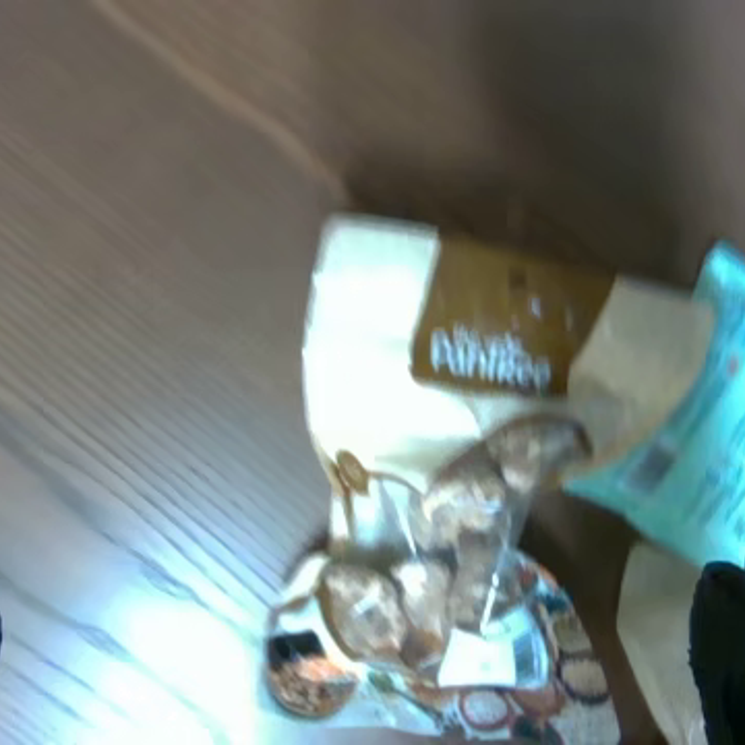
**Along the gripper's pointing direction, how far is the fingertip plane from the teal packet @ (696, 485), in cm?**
17.1 centimetres

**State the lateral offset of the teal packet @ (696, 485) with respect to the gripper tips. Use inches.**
right by 6.7 inches

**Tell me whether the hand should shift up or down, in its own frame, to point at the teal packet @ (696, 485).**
down

